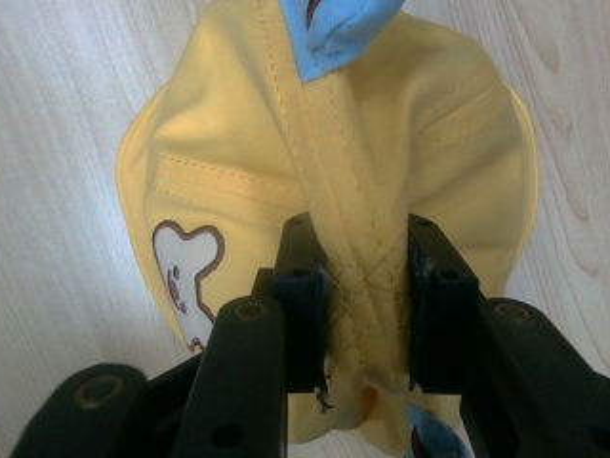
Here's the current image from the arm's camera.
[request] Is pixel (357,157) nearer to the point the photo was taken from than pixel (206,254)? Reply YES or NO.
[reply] YES
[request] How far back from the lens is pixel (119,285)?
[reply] 21.2 centimetres
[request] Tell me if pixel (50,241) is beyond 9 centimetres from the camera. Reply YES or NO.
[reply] YES
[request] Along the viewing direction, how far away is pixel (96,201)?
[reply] 20.5 centimetres
